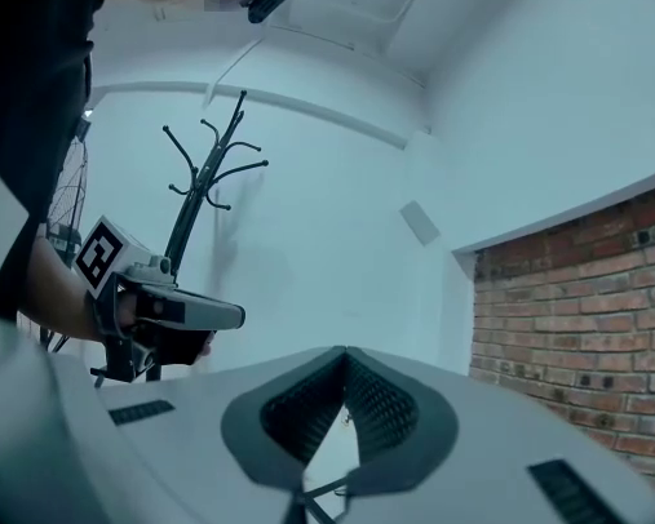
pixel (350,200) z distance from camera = 0.92 metres
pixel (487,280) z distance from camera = 0.71 metres
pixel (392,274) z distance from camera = 0.90 metres
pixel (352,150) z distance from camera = 0.98 metres
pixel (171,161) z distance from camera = 0.75 metres
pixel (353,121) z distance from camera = 0.98 metres
